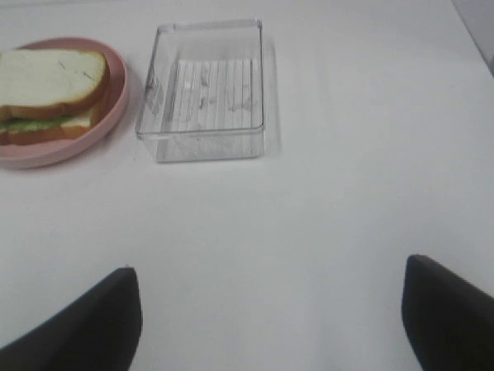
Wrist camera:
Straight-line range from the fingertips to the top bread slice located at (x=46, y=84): 44.2 cm.
